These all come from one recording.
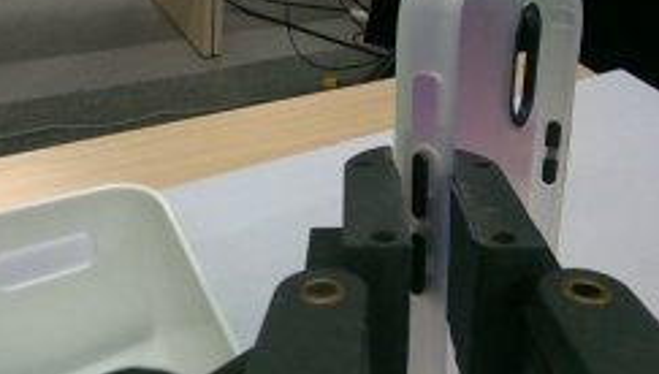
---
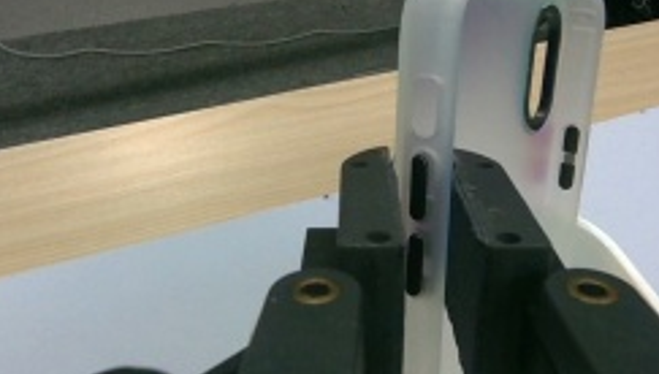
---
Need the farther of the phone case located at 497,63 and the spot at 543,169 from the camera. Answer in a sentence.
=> Of the phone case located at 497,63 and the spot at 543,169, the one farther from the camera is the spot at 543,169.
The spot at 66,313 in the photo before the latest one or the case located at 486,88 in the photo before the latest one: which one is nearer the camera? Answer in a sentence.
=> Out of the spot at 66,313 in the photo before the latest one and the case located at 486,88 in the photo before the latest one, closest to the camera is the case located at 486,88 in the photo before the latest one.
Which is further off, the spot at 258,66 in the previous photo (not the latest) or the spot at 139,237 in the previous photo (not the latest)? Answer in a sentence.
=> For the spot at 258,66 in the previous photo (not the latest) versus the spot at 139,237 in the previous photo (not the latest), the deeper object is the spot at 258,66 in the previous photo (not the latest).
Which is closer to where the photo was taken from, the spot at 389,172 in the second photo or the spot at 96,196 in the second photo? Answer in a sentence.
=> The nearer to the camera, of the spot at 389,172 in the second photo and the spot at 96,196 in the second photo, is the spot at 389,172 in the second photo.
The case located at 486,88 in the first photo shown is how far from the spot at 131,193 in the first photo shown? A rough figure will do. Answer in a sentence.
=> The real-world distance between the spot at 131,193 in the first photo shown and the case located at 486,88 in the first photo shown is approximately 18 cm.
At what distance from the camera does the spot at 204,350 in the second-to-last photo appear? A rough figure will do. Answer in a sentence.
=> The range from the camera to the spot at 204,350 in the second-to-last photo is 24 cm.
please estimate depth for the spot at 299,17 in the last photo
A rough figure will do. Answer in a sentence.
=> Looking through the camera, the spot at 299,17 in the last photo is about 154 cm away.
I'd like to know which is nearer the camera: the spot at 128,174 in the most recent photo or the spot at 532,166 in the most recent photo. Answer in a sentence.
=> Between the spot at 532,166 in the most recent photo and the spot at 128,174 in the most recent photo, the nearer to the camera turns out to be the spot at 532,166 in the most recent photo.
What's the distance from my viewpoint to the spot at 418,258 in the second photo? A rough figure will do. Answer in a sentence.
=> From the look of it, the spot at 418,258 in the second photo is 10 cm from the camera.
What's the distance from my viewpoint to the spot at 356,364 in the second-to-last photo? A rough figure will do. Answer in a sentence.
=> The distance from the camera to the spot at 356,364 in the second-to-last photo is 6 cm.
